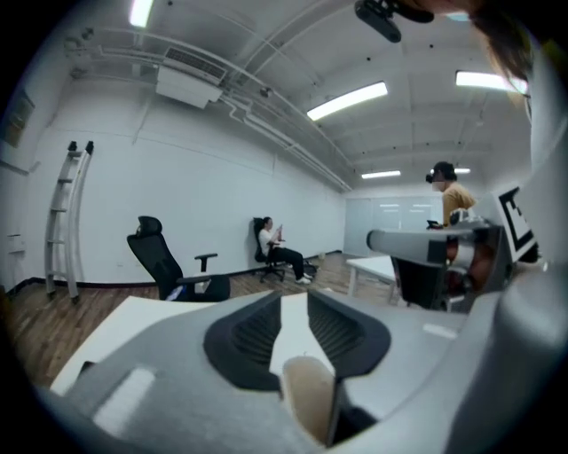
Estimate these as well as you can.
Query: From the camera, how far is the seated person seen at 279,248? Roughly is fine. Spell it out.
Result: two hundred nine centimetres
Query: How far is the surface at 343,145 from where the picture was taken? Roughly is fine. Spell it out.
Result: three hundred thirty-seven centimetres
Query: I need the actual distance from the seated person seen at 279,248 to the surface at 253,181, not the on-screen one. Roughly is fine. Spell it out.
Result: one hundred twenty-seven centimetres
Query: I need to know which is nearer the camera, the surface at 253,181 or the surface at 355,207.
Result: the surface at 253,181
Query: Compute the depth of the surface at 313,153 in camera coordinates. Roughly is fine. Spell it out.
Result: three hundred eight centimetres
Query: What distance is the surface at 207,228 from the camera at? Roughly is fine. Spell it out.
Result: one hundred seventy-five centimetres
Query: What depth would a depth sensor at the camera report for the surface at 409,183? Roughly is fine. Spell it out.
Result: three hundred thirty-six centimetres
